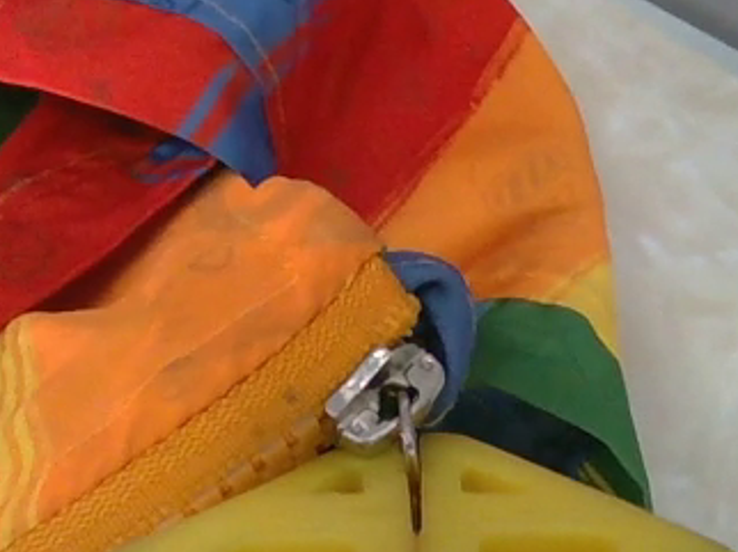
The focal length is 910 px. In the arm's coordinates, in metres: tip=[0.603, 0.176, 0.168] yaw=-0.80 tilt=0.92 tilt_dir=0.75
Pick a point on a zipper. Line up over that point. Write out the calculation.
Zipper: pixel (234, 447)
Going straight down, the gripper lands at: (388, 549)
Offset right in the image: about -0.018 m
Offset up in the image: about 0.003 m
Image right, in the arm's axes = (cos(yaw), sin(yaw)) = (cos(-0.80), sin(-0.80)) = (0.697, -0.717)
Image up, in the arm's axes = (-sin(yaw), cos(yaw)) = (0.717, 0.697)
Move = offset right * image right + offset up * image up = -0.018 * (0.697, -0.717) + 0.003 * (0.717, 0.697) = (-0.010, 0.015) m
New position = tip + move = (0.603, 0.176) + (-0.010, 0.015) = (0.593, 0.191) m
Length of the move = sqrt((-0.010)^2 + 0.015^2) = 0.018 m
Lined up before moving (within 0.02 m)? 0.018 < 0.02, so yes
